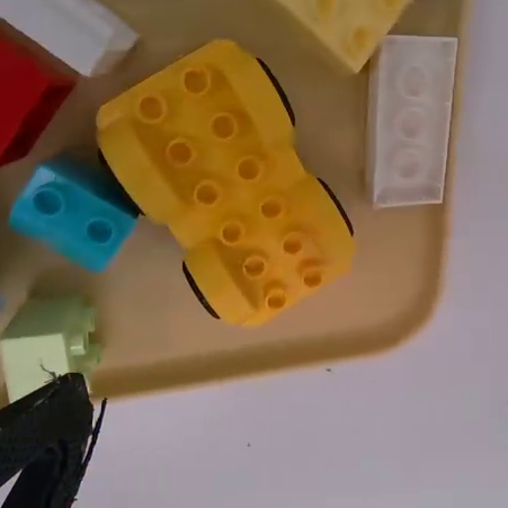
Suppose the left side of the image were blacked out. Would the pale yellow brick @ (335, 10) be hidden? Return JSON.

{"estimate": "no"}

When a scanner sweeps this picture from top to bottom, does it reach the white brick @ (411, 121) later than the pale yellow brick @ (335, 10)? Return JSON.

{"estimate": "yes"}

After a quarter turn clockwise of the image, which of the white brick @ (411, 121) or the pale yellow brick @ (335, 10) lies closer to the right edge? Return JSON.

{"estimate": "the pale yellow brick"}

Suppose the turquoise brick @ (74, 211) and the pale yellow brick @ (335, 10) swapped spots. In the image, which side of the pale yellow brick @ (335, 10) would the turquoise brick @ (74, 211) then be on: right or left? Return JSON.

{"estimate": "right"}

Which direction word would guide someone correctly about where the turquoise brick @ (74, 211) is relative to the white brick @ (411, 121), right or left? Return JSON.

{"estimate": "left"}

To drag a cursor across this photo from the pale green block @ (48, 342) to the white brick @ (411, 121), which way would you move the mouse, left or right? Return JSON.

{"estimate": "right"}

